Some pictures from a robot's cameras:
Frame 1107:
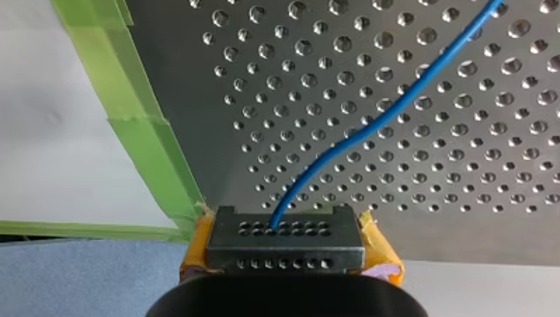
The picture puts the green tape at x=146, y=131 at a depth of 291 mm.
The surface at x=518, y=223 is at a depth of 293 mm.
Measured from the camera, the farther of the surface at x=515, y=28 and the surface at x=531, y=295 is the surface at x=531, y=295.
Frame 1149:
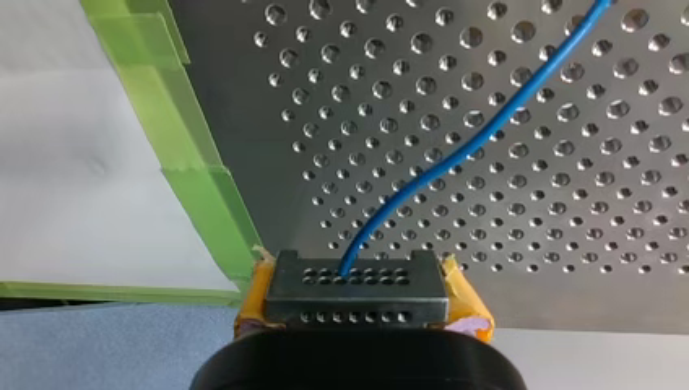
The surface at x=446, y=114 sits 232 mm from the camera.
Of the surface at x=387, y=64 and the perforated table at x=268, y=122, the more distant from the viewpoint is the perforated table at x=268, y=122.
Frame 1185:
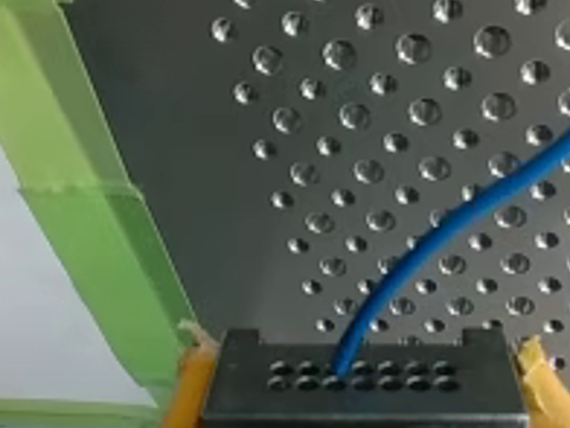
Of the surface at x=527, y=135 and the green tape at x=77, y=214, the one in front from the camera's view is the surface at x=527, y=135.
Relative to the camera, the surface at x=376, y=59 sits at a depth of 235 mm.
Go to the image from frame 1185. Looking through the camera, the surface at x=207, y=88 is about 255 mm away.
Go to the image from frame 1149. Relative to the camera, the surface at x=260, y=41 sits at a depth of 222 mm.
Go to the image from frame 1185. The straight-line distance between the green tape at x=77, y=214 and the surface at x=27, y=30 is 72 mm.
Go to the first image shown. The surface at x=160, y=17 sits 226 mm from the camera.
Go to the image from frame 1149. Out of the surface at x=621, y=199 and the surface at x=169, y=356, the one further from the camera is the surface at x=169, y=356.
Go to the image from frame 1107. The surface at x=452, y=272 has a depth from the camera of 354 mm.
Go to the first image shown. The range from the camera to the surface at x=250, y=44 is 228 mm.
